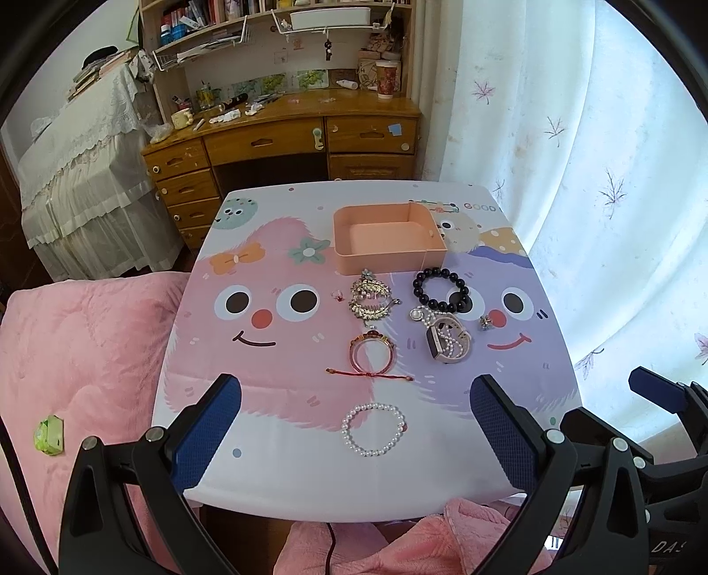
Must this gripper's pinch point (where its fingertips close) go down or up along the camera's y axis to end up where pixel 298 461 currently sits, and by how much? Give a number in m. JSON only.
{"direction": "down", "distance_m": 0.163}

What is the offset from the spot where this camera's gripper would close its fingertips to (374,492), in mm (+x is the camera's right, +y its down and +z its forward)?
(26, 193, 135)

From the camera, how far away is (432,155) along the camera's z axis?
79.1 centimetres

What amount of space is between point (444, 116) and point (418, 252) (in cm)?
55.3

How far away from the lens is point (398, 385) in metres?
0.34

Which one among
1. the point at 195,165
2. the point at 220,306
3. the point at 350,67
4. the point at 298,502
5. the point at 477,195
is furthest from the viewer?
the point at 350,67

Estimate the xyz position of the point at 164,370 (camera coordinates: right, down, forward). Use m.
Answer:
(-0.303, 0.114, 0.352)

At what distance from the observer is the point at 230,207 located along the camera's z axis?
0.58 metres

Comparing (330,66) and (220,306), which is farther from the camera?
(330,66)

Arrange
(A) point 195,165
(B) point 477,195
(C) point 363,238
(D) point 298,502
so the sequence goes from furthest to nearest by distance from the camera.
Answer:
(A) point 195,165
(B) point 477,195
(C) point 363,238
(D) point 298,502

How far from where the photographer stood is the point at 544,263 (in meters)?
0.42

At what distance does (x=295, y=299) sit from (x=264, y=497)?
0.971 feet

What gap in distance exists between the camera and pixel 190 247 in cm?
132.6

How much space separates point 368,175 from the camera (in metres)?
1.03

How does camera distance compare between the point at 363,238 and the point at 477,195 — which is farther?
the point at 477,195

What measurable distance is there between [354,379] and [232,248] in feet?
1.14

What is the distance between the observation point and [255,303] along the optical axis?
1.383 feet

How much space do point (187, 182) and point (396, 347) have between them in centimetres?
117.4

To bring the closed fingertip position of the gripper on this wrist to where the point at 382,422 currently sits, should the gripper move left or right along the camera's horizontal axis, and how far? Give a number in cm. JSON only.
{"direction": "right", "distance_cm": 3.7}

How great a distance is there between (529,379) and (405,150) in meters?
0.92

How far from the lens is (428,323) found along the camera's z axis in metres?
0.39

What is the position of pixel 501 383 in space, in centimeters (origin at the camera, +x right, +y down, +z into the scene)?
(21.1, 12.0, 33.5)

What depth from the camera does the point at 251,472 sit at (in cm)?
27.6

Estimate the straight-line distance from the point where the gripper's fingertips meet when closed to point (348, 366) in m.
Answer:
0.24

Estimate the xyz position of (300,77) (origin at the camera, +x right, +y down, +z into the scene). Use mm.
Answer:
(-273, -1158, 1049)

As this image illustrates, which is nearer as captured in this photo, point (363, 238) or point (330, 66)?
point (363, 238)

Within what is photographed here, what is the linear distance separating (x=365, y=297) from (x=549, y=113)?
0.49m
